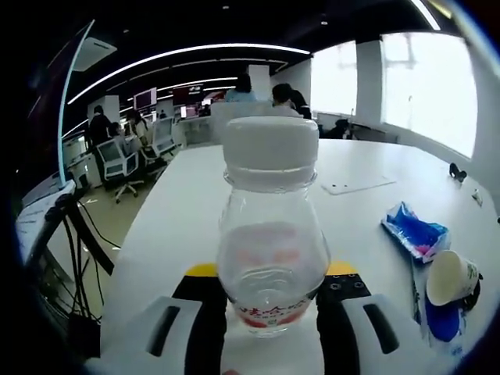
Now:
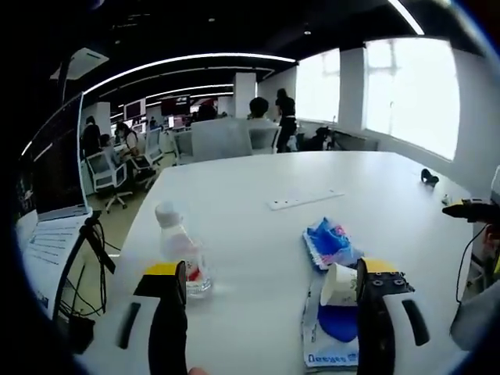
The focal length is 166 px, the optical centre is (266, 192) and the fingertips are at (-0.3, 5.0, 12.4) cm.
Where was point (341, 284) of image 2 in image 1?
[464, 274]
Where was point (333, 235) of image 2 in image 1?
[421, 222]
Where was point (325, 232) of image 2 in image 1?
[409, 219]
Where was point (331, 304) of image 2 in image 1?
[454, 298]
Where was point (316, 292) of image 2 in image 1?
[421, 291]
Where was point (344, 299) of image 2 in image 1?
[464, 291]
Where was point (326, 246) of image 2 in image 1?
[416, 234]
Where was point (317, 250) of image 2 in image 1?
[407, 240]
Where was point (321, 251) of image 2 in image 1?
[412, 240]
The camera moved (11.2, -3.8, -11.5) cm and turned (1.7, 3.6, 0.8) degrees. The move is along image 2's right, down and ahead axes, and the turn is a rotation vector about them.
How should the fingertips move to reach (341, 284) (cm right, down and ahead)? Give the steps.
In image 1: (464, 274)
Lens distortion: too large to triangulate
Depth ≈ 18.4 cm
Right of the camera ≈ 10.3 cm
Down from the camera ≈ 12.6 cm
Offset = (right, down, depth) - fingertips = (10.3, 12.6, 18.4) - (-0.3, 5.0, 12.4) = (10.6, 7.6, 6.0) cm
Between the fingers? no
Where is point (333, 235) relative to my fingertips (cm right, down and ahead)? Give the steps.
In image 1: (421, 222)
Lens distortion: too large to triangulate
Depth ≈ 30.7 cm
Right of the camera ≈ 13.5 cm
Down from the camera ≈ 8.6 cm
Offset = (right, down, depth) - fingertips = (13.5, 8.6, 30.7) - (-0.3, 5.0, 12.4) = (13.8, 3.6, 18.3) cm
Between the fingers? no
